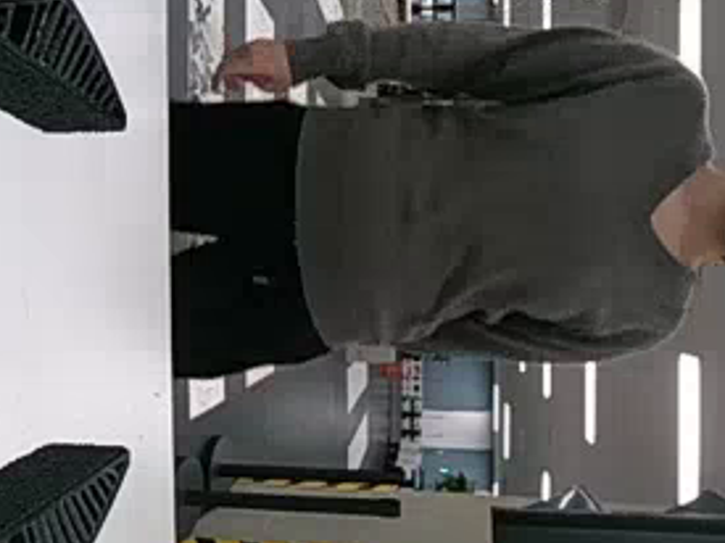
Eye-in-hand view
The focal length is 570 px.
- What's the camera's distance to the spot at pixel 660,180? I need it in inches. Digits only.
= 30.2
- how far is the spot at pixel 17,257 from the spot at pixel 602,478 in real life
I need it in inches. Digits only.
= 249.7
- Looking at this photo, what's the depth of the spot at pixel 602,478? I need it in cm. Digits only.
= 575.9
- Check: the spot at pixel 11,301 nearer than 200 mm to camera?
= no
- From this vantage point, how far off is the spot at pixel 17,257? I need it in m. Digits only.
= 0.370
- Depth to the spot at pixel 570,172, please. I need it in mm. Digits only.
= 759
